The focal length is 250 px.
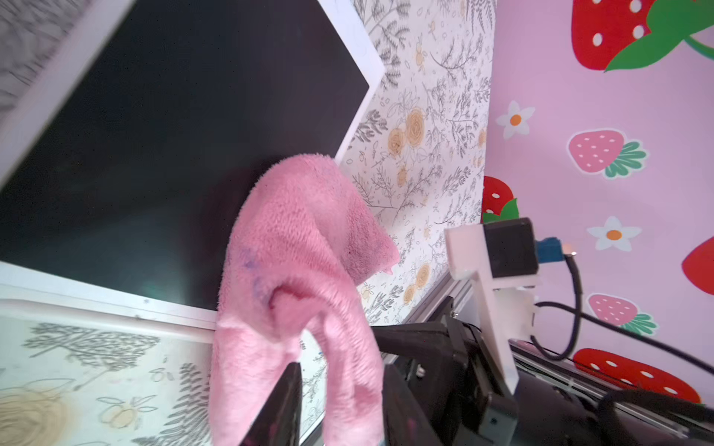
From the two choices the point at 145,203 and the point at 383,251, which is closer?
the point at 145,203

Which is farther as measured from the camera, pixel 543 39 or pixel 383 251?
pixel 543 39

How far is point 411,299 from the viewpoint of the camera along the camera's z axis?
0.36 m

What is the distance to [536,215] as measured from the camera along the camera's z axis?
0.49 metres

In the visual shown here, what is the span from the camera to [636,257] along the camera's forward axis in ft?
1.38

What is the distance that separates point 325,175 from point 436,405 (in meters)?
0.16

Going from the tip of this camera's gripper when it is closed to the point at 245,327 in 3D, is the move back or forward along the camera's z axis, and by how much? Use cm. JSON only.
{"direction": "forward", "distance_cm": 4.4}

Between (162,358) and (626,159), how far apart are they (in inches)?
24.11

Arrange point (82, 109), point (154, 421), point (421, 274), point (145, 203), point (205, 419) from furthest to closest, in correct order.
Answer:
1. point (421, 274)
2. point (205, 419)
3. point (154, 421)
4. point (145, 203)
5. point (82, 109)

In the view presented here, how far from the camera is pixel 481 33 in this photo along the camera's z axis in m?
0.35

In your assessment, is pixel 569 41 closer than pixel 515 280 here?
No

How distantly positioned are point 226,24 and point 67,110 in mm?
85

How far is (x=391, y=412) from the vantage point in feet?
0.23

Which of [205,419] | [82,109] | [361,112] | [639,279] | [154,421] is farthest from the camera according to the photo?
[639,279]

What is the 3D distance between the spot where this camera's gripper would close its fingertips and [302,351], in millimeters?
151

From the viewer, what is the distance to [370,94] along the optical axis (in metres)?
0.23

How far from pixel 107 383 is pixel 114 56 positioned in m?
0.15

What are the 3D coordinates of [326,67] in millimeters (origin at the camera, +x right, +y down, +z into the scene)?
(-18, -113, 187)

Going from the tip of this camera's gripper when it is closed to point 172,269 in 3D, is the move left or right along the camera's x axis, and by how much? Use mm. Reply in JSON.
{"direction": "left", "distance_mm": 102}

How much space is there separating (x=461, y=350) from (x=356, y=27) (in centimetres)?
23.6

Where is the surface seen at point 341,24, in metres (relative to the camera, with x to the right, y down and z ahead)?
(-0.006, -0.145, 0.189)

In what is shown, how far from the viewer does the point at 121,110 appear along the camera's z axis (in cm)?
11.7

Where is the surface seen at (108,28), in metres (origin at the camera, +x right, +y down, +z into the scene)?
(-0.106, -0.083, 0.109)

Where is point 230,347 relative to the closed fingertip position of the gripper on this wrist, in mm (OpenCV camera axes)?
(-69, 14, 49)

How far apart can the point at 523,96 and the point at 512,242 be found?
417 mm

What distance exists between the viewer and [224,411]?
155 mm

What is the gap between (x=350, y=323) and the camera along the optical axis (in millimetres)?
131
